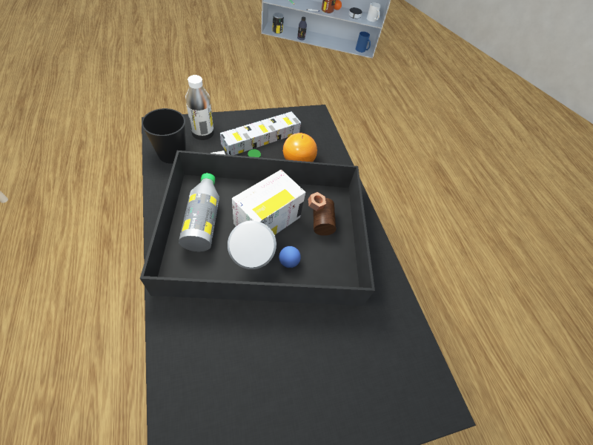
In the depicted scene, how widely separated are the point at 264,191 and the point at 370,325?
328 millimetres

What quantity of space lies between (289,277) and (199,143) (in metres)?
0.426

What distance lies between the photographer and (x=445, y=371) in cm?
59.9

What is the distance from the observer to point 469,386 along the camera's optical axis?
46.56 inches

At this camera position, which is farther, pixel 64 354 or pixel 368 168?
pixel 368 168

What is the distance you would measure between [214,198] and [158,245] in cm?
14.5

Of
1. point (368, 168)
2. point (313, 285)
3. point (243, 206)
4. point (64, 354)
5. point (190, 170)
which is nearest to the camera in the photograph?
point (313, 285)

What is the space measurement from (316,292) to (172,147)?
1.492 feet

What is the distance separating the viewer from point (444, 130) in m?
1.987

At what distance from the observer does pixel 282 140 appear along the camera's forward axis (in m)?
0.885

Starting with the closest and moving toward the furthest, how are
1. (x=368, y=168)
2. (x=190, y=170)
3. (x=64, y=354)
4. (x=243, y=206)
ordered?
(x=243, y=206)
(x=190, y=170)
(x=64, y=354)
(x=368, y=168)

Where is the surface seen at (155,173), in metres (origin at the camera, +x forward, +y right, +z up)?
(0.773, -0.327, 0.112)

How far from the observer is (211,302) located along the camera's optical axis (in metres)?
0.619

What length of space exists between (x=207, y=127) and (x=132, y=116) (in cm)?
116.1

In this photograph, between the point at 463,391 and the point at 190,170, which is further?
the point at 463,391

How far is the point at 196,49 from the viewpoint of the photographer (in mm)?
2159

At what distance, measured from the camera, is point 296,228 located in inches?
28.72

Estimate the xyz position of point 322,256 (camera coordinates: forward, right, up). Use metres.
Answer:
(0.698, 0.053, -0.072)

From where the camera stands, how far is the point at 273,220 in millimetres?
660

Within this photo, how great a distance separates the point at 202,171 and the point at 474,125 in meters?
1.884

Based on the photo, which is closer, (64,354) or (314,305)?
(314,305)

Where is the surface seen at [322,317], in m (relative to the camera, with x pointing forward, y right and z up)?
(0.628, 0.048, -0.179)

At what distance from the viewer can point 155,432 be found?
0.500 metres
